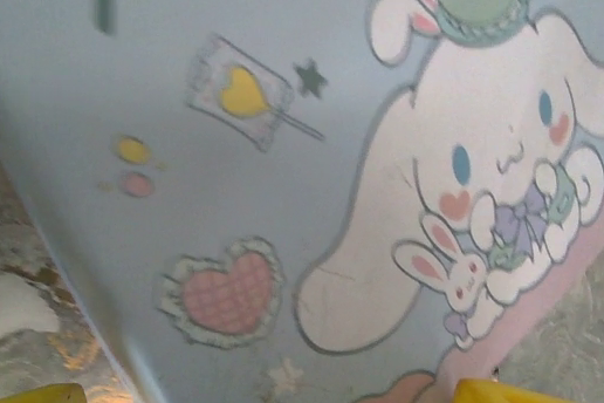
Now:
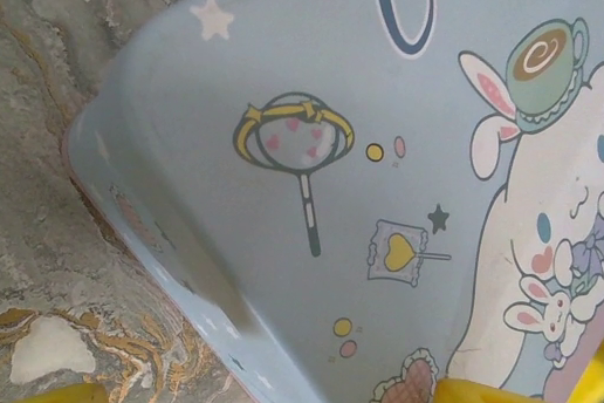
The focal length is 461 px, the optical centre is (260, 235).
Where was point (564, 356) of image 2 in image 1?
moved
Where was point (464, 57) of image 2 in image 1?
out of view
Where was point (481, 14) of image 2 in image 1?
out of view
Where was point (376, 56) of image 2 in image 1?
out of view
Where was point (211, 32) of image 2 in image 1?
out of view
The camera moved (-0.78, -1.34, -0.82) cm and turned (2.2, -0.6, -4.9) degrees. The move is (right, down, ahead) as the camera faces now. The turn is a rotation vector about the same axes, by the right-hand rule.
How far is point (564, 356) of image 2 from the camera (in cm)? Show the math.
Same point in image 1: it moved, so can't triangulate
Depth by eye ~ 11.9 cm
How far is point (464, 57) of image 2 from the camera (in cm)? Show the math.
Same point in image 1: out of view, so can't triangulate
Depth by eye ~ 8.9 cm
